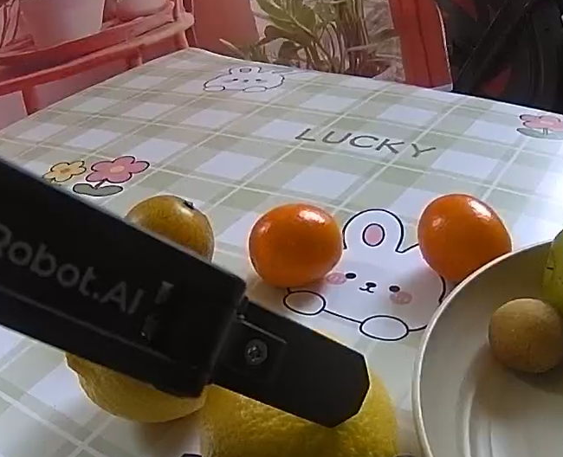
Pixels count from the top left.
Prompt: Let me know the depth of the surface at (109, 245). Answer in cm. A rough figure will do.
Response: approximately 8 cm

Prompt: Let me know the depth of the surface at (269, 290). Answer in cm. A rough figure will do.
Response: approximately 28 cm

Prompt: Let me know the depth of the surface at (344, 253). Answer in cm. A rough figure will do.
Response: approximately 30 cm

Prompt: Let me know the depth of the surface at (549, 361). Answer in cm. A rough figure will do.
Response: approximately 21 cm

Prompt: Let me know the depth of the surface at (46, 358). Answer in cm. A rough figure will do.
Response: approximately 26 cm

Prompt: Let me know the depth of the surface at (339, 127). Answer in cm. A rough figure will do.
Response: approximately 44 cm

